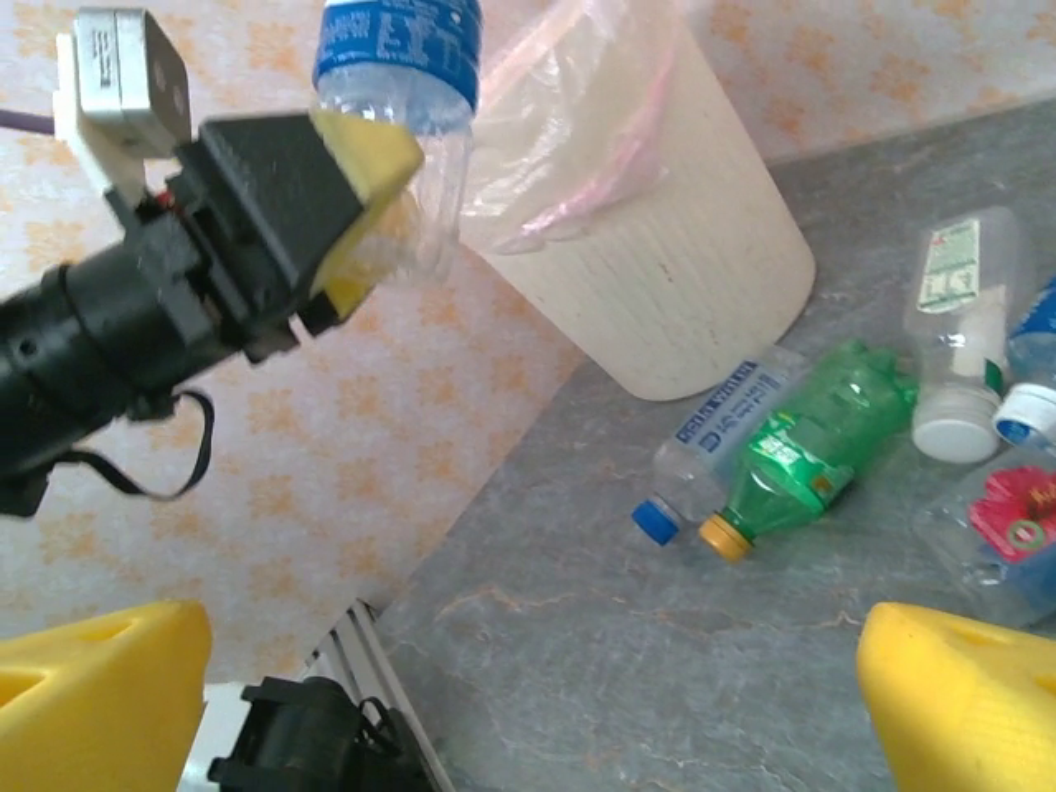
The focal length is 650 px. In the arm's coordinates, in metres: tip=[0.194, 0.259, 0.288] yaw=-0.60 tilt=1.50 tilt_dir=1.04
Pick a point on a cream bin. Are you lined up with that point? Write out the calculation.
Cream bin: pixel (660, 248)
Going straight down, the gripper lands: below the image
Gap right in the image ≈ 0.017 m
Gap up in the image ≈ 0.403 m
Image right, in the arm's axes = (cos(yaw), sin(yaw)) = (cos(-0.60), sin(-0.60)) = (0.825, -0.565)
Image up, in the arm's axes = (-sin(yaw), cos(yaw)) = (0.565, 0.825)
Move = gap right × image right + gap up × image up = 0.017 × (0.825, -0.565) + 0.403 × (0.565, 0.825) = (0.242, 0.323) m
Target = tip + move = (0.194, 0.259) + (0.242, 0.323) = (0.436, 0.582) m
Length of the move = √(0.242² + 0.323²) = 0.404 m
Lined up (within 0.02 m)? 0.404 ≥ 0.02, so no
